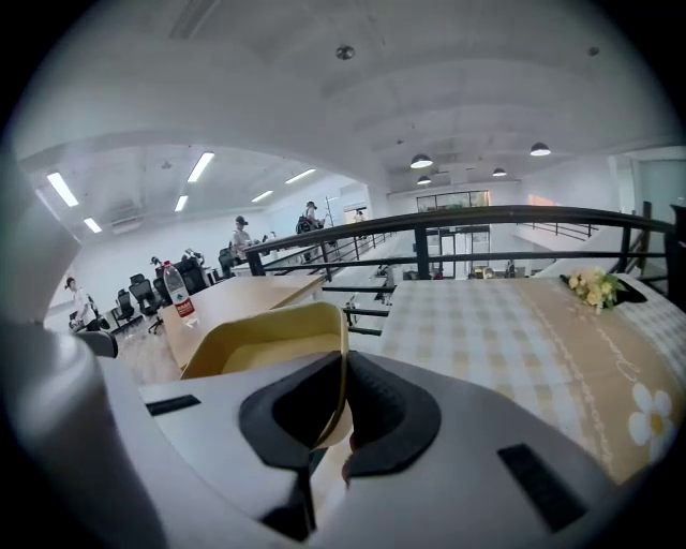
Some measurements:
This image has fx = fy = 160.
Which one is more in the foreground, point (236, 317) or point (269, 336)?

point (269, 336)

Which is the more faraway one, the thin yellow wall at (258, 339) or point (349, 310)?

point (349, 310)

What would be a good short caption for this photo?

Gripper at work in a bright office

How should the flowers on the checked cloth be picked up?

Hold them gently near the base so the petals don't get crushed.

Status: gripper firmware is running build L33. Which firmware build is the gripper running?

The gripper is running firmware build L33.

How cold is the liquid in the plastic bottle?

I can't tell the temperature of the liquid from a photo.

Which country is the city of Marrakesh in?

Marrakesh is in Morocco.

